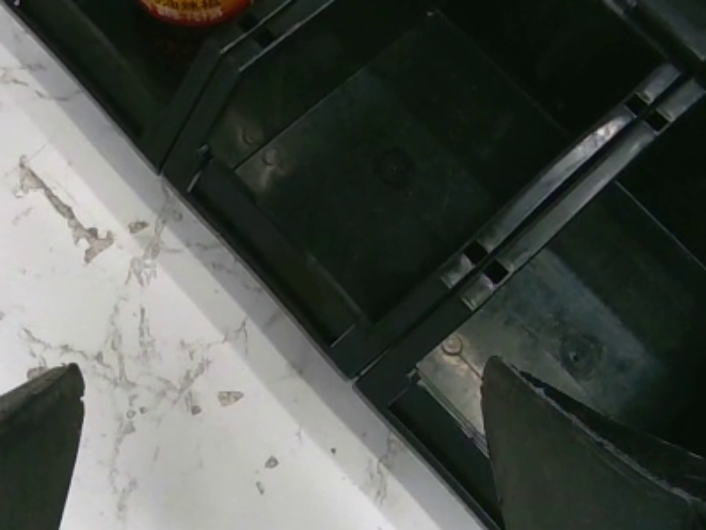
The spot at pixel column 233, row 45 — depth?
0.261 metres
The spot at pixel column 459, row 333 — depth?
0.322 metres
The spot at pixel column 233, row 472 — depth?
0.294 metres
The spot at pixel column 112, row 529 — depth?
0.281 metres
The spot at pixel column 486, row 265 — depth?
0.250 metres
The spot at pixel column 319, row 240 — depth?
0.326 metres
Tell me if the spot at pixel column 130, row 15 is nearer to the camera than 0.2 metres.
No
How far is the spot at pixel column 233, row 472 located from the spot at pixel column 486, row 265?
0.139 metres
